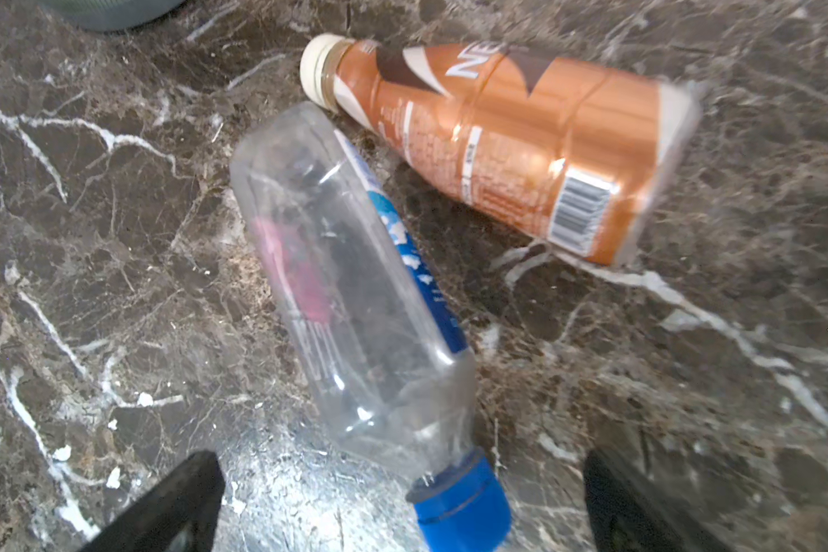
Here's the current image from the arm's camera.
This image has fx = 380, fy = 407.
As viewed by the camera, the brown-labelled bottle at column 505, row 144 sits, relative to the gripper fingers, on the right.
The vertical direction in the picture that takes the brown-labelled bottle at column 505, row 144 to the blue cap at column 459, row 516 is down.
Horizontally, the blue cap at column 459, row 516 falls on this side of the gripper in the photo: right
